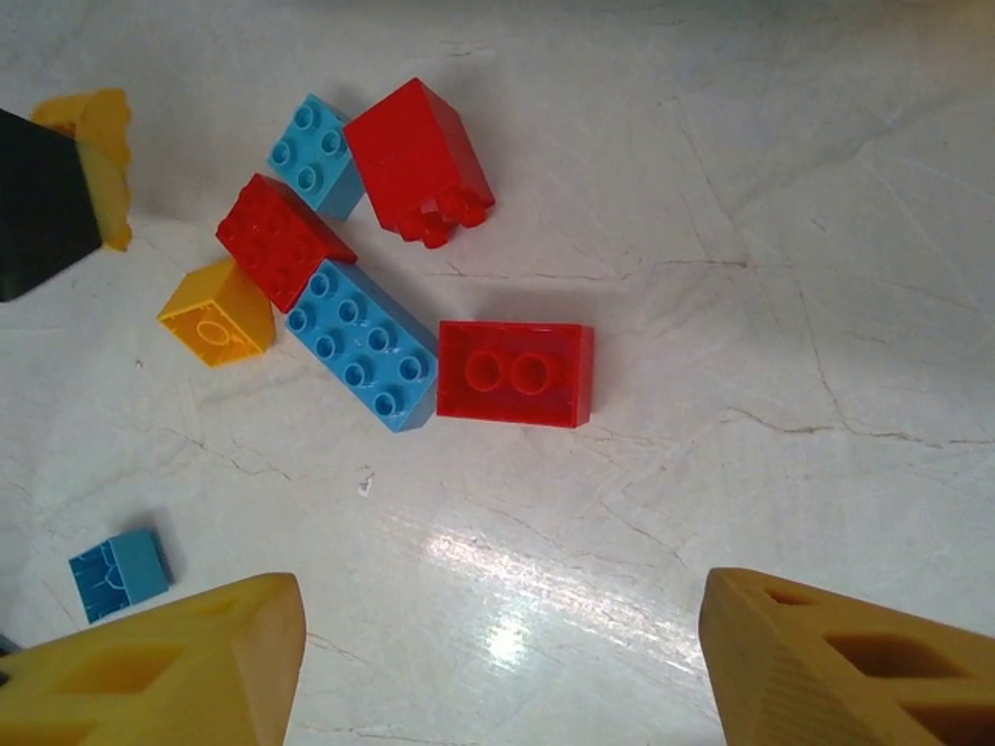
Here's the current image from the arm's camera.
[request] Which way, right or left, should the red two-stud brick near (x=271, y=232) be pushed, as seen from the camera, to bring it to the middle of the picture?
[reply] right
[request] A stop to keep the red two-stud brick near (x=271, y=232) from being dragged toward the gripper should go on which side of the red two-stud brick near (x=271, y=232), right or left, in the camera's view?
[reply] right
